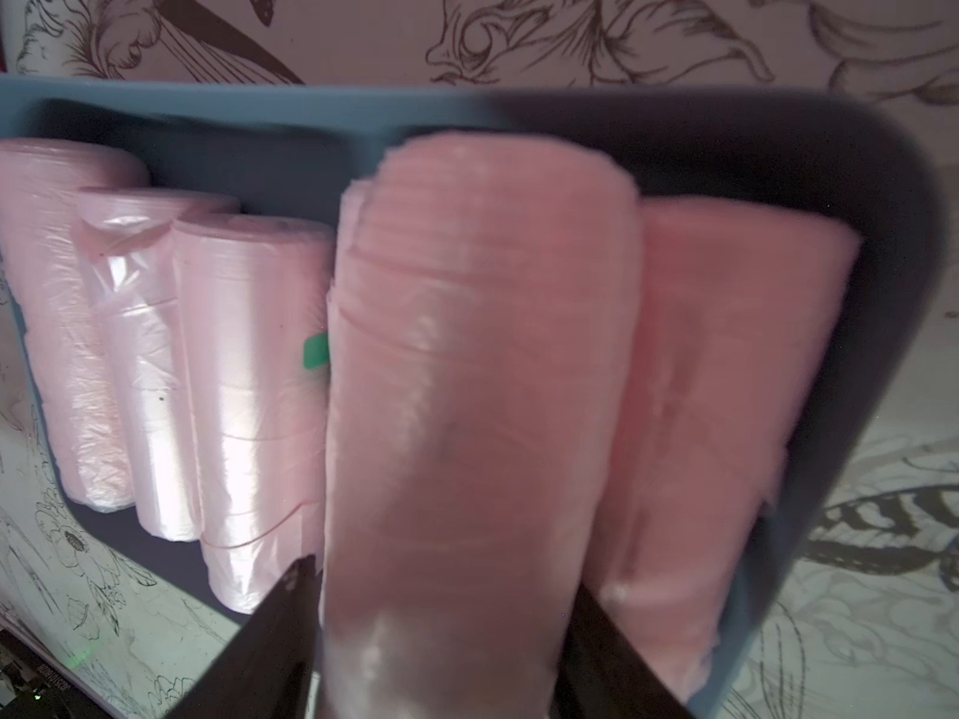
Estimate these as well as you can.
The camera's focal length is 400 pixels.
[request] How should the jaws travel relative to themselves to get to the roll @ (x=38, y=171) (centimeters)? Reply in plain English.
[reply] 12.9 centimeters left, 7.8 centimeters up and 8.0 centimeters forward to get there.
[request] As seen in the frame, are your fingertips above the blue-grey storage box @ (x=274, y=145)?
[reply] No.
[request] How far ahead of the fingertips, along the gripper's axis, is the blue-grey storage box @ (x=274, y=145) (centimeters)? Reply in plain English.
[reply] Approx. 9.6 centimeters.
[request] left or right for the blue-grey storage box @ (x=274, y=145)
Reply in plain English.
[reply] Easy: left.
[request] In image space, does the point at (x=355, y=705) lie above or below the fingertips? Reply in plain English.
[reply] In the image, the point at (x=355, y=705) is below the fingertips.
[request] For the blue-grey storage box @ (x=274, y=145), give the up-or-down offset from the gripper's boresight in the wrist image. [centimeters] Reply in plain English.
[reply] About 8.5 centimeters up.
